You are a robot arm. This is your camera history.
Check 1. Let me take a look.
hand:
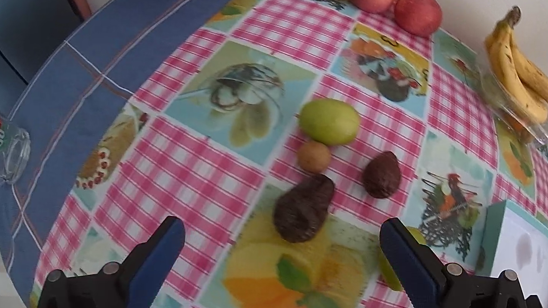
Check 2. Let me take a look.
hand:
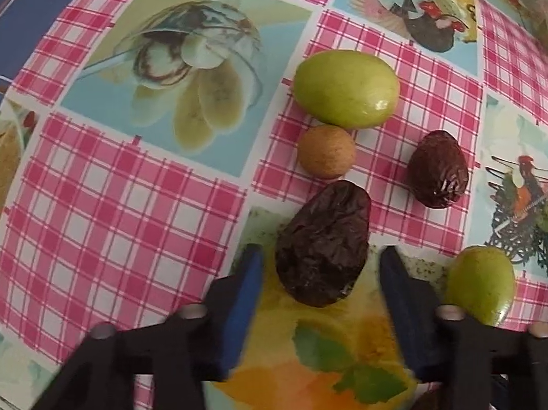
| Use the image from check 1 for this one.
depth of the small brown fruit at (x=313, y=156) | 182mm. |
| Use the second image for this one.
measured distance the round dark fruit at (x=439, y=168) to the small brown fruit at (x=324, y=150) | 54mm. |
